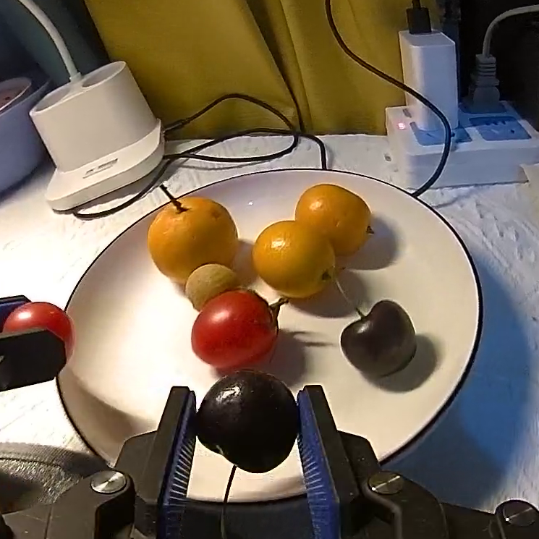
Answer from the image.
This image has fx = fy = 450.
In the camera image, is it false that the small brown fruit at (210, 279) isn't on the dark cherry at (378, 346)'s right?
no

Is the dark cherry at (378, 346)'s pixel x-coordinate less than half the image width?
no

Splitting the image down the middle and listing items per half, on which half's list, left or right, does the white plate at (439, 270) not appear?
left

